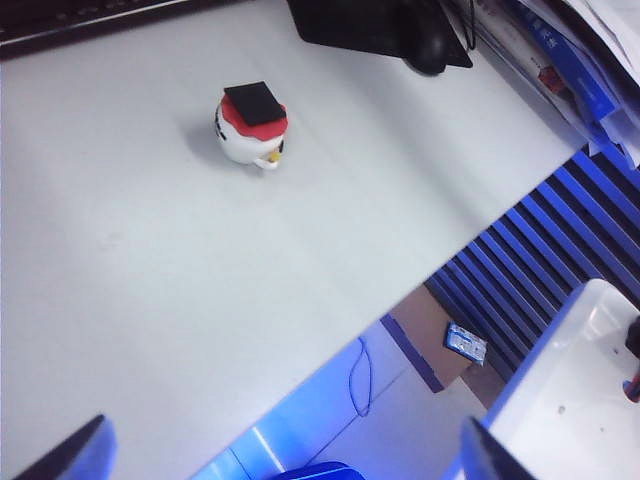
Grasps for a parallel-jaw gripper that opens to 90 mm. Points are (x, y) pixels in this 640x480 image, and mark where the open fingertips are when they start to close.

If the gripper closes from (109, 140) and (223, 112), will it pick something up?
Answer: No

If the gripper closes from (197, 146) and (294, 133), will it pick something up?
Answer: Yes

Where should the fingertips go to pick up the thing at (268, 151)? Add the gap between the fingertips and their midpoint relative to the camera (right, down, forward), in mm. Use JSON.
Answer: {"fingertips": [[198, 117], [294, 156]], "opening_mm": 78, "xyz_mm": [-63, -81, 354]}

